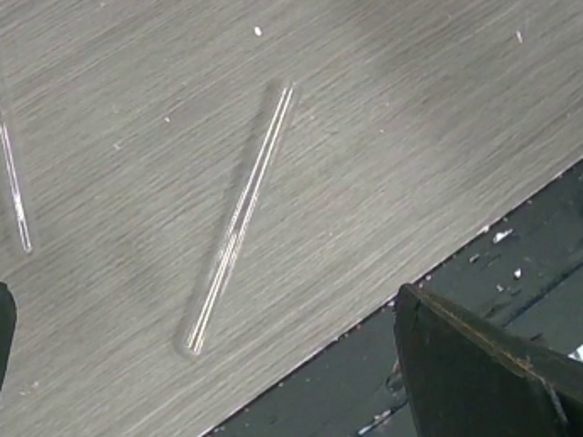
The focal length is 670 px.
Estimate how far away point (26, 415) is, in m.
0.380
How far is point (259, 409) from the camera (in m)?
0.410
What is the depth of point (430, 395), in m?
0.127
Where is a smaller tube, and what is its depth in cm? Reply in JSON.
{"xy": [210, 287], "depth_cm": 40.5}
